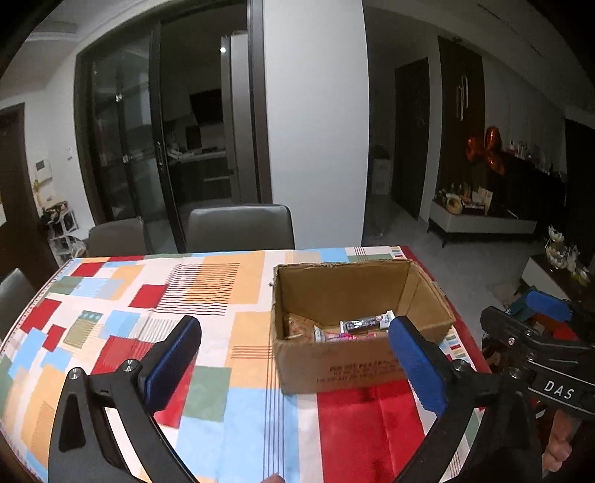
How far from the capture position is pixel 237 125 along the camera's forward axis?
1.310m

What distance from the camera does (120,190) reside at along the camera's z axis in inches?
54.66

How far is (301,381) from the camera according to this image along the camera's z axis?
0.278 meters

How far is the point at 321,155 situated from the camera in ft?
4.122

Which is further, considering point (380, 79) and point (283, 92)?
point (380, 79)

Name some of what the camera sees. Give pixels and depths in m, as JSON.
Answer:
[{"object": "patchwork tablecloth", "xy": [123, 316], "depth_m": 0.443}, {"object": "cardboard box", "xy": [357, 357], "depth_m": 0.247}]

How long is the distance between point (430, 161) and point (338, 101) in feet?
5.504

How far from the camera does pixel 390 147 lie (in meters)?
3.091

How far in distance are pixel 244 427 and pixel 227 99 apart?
1.680 metres

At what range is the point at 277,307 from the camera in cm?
30.8

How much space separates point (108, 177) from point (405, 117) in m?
3.499

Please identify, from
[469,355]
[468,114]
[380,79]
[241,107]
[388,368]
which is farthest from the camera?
[380,79]

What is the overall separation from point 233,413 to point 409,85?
11.350 feet

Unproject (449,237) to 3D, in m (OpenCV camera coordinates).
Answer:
(1.691, -0.165, 2.080)

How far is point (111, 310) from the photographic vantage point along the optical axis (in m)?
0.456

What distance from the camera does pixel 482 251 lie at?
1928mm

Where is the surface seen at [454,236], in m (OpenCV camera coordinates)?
(1.775, -0.184, 2.080)

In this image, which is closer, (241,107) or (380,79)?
(241,107)
